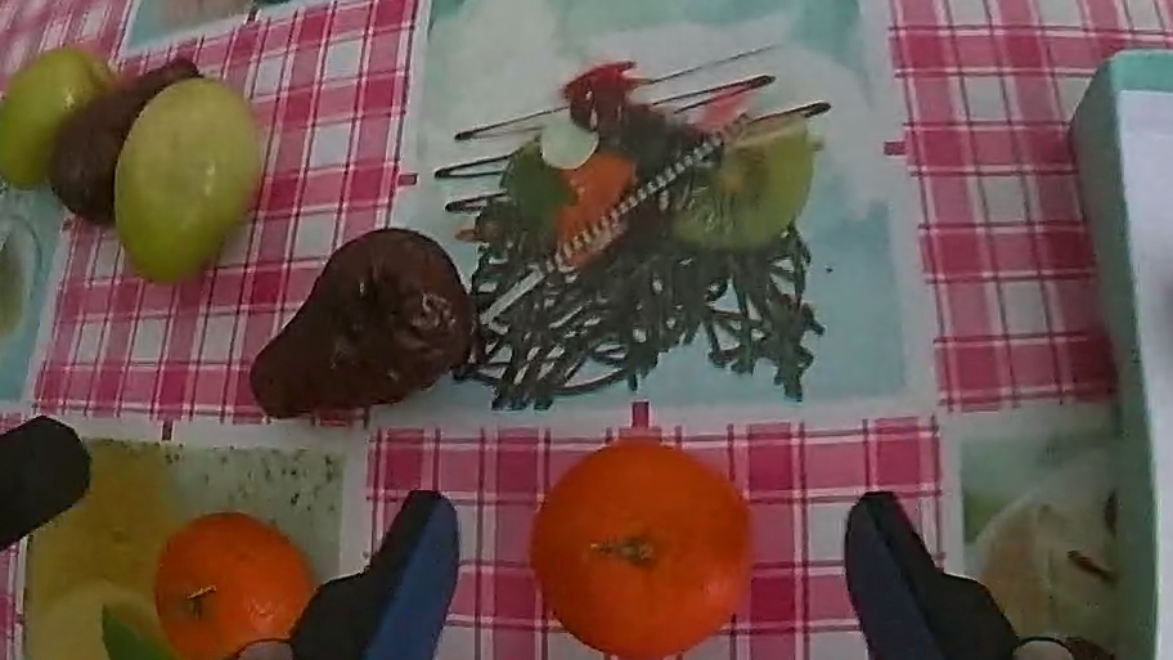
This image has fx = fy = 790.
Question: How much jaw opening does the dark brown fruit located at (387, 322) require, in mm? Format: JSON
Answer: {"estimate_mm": 30}

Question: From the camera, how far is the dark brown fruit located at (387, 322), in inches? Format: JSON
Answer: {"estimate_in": 6}

